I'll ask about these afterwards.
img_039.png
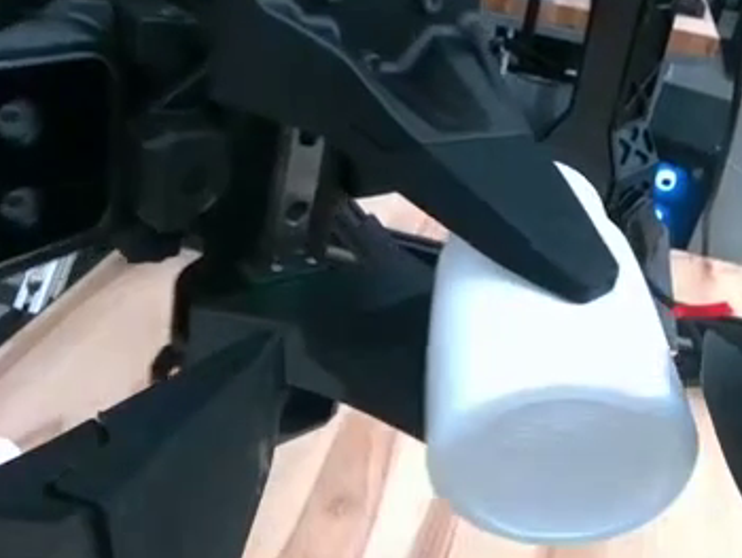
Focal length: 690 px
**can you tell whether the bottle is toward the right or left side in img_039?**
right

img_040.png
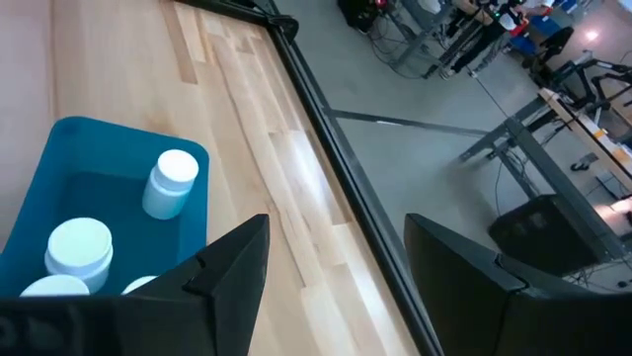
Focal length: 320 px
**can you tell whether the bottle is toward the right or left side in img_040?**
left

